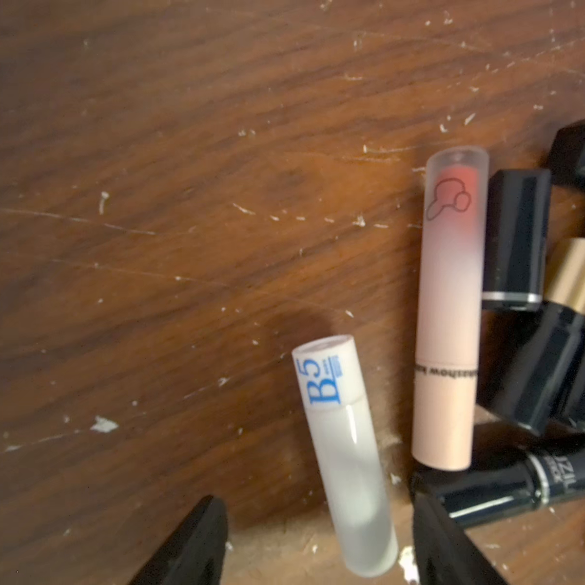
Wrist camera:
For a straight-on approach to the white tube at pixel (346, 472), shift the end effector 0.009 metres to the right and 0.007 metres up.
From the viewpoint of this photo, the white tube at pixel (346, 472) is 0.096 metres away.
